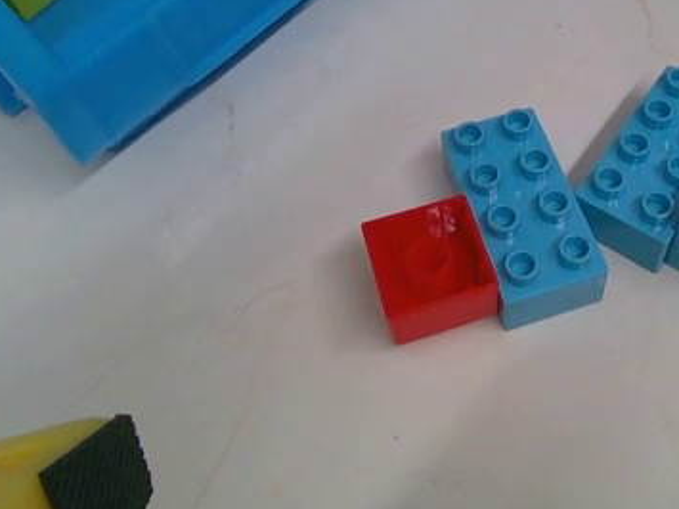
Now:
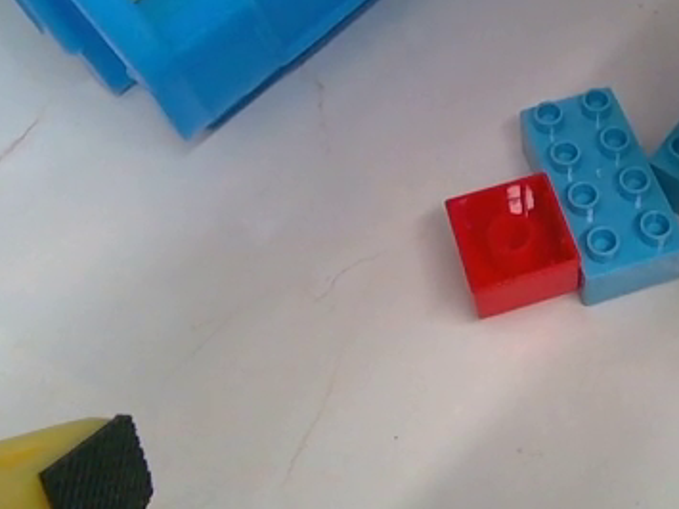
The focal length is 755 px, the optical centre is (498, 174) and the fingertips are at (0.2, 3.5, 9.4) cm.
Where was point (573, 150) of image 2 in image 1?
[493, 172]
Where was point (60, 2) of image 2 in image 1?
out of view
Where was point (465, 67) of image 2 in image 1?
[384, 88]
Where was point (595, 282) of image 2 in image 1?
[514, 306]
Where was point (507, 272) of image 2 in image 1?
[425, 297]
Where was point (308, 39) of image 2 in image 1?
[216, 59]
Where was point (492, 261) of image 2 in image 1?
[409, 285]
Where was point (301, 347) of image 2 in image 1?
[208, 379]
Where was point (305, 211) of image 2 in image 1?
[213, 237]
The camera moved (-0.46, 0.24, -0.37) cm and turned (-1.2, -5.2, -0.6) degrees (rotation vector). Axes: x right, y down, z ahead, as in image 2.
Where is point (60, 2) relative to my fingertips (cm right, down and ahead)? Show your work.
Same point in image 1: out of view, so can't triangulate
Depth by eye: about 23.6 cm
Right of the camera: about -13.9 cm
Down from the camera: about -5.4 cm
Offset = (right, down, depth) - fingertips = (-13.9, -5.4, 23.6) - (0.2, 3.5, 9.4) = (-14.1, -8.9, 14.2) cm
Between the fingers? no
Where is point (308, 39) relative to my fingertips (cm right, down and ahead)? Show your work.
Same point in image 1: (216, 59)
Lens distortion: small
With the camera's turn undone = (216, 59) rotated by (1.2, 5.2, 0.6) degrees = (292, 44)
Shift in x = 292 - 308 = -16 px
Pixels from centre = 292 - 498 = -206 px
Depth = (focal length * move right - pixels from centre * move ahead) / shift = (755 * (-0.46) - (-206) * (-0.37)) / (-16) = (-347.3 - 76.22) / (-16) = -423.52 / (-16) = 26.5 cm
Right of the camera = (x - centre x) * depth / focal length = (308 - 498) * 26.5 / 755 = -6.7 cm
Down from the camera = (y - centre y) * depth / focal length = (39 - 174) * 26.5 / 755 = -4.7 cm
Offset = (right, down, depth) - fingertips = (-6.7, -4.7, 26.5) - (0.2, 3.5, 9.4) = (-6.9, -8.2, 17.1) cm
Between the fingers? no
